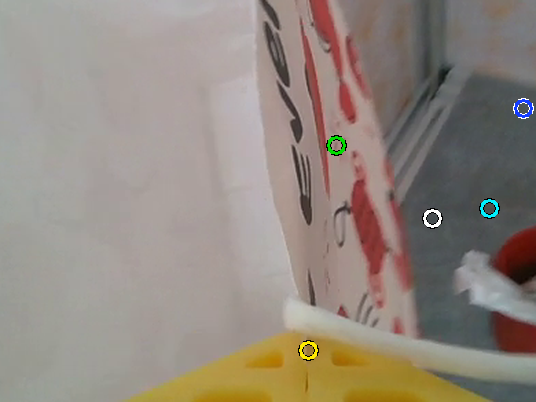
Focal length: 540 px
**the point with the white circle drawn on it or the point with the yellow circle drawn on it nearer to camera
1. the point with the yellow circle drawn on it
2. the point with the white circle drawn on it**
1. the point with the yellow circle drawn on it

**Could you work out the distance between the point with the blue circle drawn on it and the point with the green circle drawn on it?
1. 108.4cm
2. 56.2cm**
2. 56.2cm

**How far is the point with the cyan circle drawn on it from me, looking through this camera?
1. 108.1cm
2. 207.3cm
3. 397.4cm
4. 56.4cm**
4. 56.4cm

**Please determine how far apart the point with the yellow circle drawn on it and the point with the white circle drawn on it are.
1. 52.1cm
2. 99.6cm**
1. 52.1cm

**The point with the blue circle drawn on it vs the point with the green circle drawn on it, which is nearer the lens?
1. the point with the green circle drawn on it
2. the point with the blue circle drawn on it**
1. the point with the green circle drawn on it

